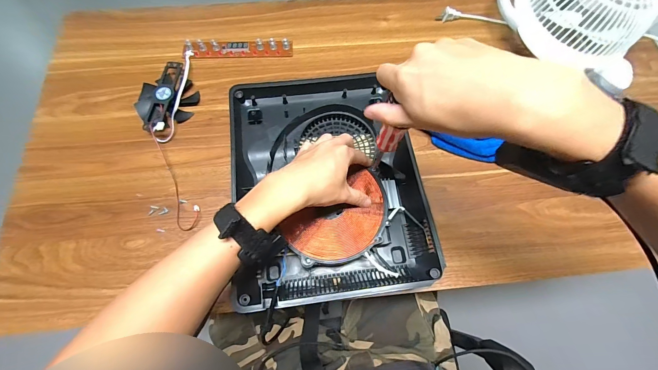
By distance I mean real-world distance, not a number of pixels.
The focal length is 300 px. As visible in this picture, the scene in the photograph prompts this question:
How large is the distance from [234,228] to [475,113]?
22.3 centimetres

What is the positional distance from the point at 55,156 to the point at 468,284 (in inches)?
27.06

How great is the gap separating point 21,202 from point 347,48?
1.968 ft

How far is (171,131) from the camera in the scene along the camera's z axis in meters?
0.506

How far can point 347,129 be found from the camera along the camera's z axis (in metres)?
0.507

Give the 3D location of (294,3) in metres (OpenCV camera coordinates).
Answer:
(-0.074, -0.391, 0.645)

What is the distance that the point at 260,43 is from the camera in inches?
22.66

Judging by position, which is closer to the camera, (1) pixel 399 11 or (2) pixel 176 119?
(2) pixel 176 119

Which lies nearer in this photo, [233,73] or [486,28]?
[233,73]

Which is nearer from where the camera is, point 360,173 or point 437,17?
point 360,173

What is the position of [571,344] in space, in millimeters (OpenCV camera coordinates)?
(683, 450, 845)

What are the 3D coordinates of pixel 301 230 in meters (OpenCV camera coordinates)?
(-0.037, 0.062, 0.407)

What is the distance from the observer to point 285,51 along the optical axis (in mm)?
586

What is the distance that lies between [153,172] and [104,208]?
8.9 cm

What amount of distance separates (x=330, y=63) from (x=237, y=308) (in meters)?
0.459

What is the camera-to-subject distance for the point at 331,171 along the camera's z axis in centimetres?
34.4

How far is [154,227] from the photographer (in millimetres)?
454

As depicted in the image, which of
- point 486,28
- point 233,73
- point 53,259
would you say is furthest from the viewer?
point 486,28

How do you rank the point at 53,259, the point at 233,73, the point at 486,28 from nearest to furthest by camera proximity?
1. the point at 53,259
2. the point at 233,73
3. the point at 486,28

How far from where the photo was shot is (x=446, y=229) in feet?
1.509

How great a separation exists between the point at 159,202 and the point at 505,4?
0.715m

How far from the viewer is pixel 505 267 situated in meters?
0.446

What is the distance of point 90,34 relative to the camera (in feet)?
1.863
